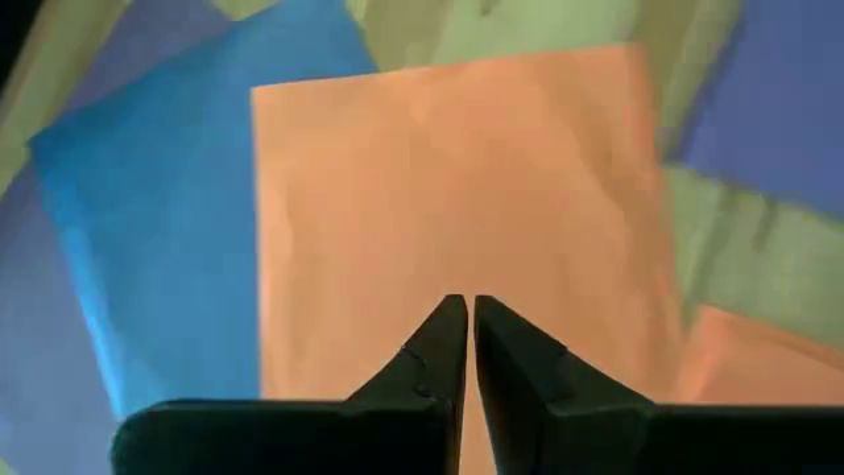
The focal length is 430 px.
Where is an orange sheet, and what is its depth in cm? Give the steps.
Location: (458, 177)
Endpoints: (258, 233), (662, 220)
Size in the image = √((662 − 258)² + (233 − 220)²) = 404 px
Actual size ≈ 23.1 cm
Distance = focal length × actual size / size in the image = 430 × 23.1 / 404 = 24.6 cm
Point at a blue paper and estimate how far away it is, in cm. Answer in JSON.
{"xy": [145, 158], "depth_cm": 27.2}
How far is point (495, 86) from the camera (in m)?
0.249
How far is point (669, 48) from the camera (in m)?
0.238
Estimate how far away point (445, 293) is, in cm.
24.1
